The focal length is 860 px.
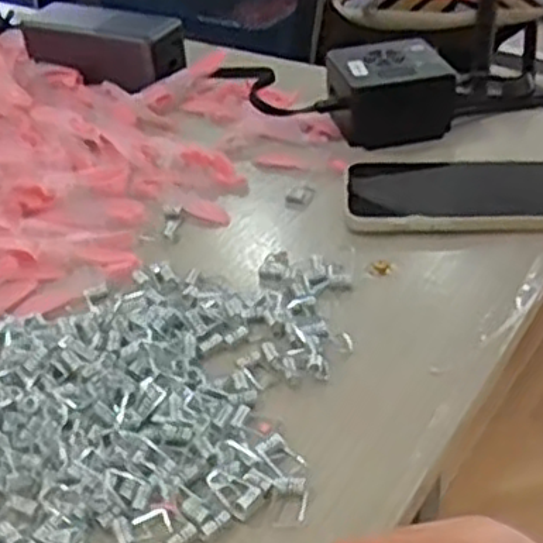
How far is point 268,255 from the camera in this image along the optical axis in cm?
49.9

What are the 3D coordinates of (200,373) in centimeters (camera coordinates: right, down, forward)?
(-3.4, 4.9, 41.6)

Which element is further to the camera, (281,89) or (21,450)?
(281,89)

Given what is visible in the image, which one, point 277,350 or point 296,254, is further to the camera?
point 296,254

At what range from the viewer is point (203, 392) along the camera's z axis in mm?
406

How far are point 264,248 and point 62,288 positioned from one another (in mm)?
115

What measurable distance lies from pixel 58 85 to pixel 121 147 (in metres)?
0.12

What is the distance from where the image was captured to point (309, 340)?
43.4 centimetres

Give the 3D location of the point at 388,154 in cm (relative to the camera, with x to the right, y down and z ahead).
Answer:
(7.8, -7.8, 57.5)

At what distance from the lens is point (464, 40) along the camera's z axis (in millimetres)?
1518

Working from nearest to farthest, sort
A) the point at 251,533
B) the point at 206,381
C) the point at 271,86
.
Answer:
the point at 251,533 → the point at 206,381 → the point at 271,86

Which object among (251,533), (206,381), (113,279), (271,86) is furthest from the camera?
(271,86)

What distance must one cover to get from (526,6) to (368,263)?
47.12 inches

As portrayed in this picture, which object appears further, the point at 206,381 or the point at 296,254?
the point at 296,254

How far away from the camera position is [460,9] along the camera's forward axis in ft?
4.96

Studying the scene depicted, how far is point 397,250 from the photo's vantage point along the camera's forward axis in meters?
0.50

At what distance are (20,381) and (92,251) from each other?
113 mm

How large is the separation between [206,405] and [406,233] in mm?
174

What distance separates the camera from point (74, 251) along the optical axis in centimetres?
50.4

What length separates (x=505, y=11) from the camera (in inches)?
59.81

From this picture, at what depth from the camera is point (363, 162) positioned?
0.57 metres

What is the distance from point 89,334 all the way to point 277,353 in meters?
0.10

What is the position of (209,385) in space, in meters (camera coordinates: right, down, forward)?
(-0.029, 0.054, 0.410)
